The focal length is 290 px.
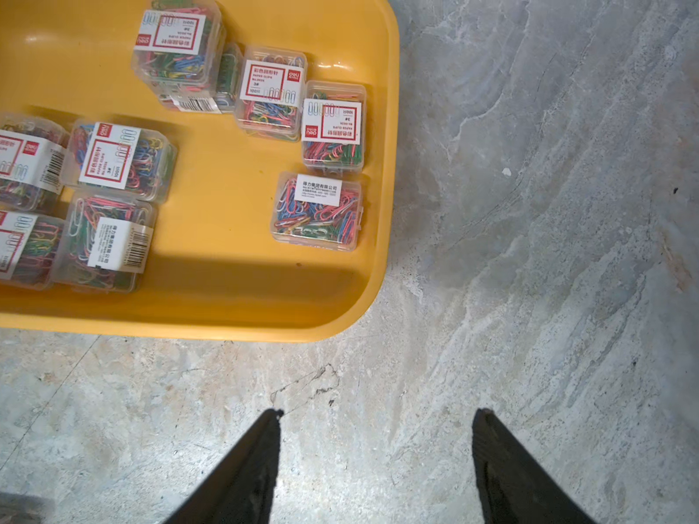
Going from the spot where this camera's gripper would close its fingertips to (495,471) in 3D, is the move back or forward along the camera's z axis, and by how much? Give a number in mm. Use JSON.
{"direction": "back", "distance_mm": 19}

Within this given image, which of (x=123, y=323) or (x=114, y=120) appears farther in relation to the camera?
(x=114, y=120)

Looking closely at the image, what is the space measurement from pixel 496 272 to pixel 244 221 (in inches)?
8.89

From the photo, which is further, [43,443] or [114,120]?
[114,120]

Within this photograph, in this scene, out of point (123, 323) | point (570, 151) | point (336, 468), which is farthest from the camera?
point (570, 151)

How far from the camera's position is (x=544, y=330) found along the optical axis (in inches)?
9.68

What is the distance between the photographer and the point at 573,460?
0.759ft

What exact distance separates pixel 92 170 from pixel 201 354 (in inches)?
6.25

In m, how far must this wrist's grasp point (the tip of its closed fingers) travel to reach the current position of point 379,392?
0.158

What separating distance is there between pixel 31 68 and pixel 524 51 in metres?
0.458

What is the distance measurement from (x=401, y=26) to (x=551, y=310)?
29.2 cm

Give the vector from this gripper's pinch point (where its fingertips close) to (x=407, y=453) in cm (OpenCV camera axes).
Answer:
(4.0, 9.5, 14.1)

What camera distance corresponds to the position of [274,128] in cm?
25.3

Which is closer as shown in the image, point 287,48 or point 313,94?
point 313,94

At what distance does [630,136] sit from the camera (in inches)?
10.53

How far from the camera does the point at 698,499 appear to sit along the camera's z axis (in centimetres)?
22.4

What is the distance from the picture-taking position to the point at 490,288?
0.827 ft

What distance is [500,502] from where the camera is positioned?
7.6 centimetres

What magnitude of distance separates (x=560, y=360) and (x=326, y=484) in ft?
0.713

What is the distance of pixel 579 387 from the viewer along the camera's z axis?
0.239m

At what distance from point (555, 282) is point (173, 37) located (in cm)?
36.7

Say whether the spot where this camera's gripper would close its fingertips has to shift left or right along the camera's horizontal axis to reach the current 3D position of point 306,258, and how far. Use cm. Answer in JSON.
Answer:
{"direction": "left", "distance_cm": 4.4}

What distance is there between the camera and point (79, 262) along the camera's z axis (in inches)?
9.42

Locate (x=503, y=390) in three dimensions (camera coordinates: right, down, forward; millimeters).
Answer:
(131, 101, 240)

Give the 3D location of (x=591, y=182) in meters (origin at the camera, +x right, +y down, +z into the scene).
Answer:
(0.230, -0.070, 0.262)

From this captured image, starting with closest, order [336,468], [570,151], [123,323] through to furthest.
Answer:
[123,323] → [336,468] → [570,151]

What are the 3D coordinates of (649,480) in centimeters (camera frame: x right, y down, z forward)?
(25.0, 17.1, 22.7)
